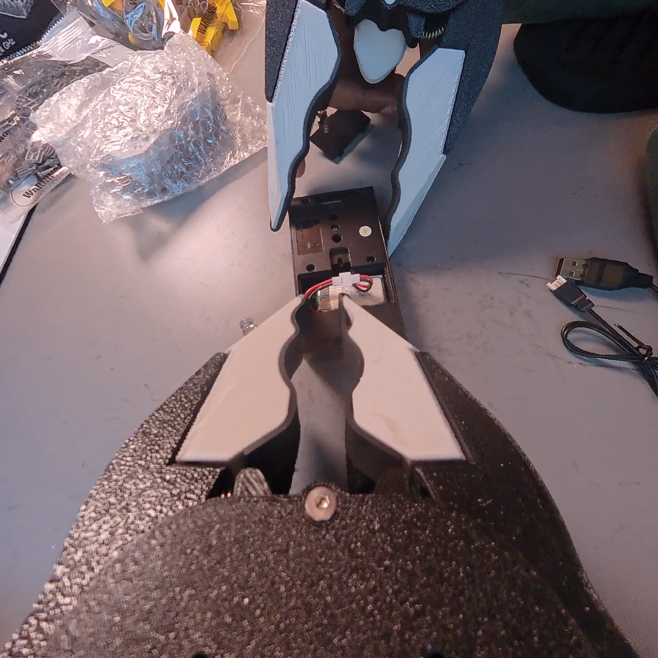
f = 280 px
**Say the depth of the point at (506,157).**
That's 208 mm.

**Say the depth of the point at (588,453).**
That's 143 mm.

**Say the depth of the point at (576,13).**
That's 212 mm.

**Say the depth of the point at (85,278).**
That's 196 mm.

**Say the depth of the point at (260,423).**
That's 72 mm.

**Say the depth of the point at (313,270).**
That's 160 mm.

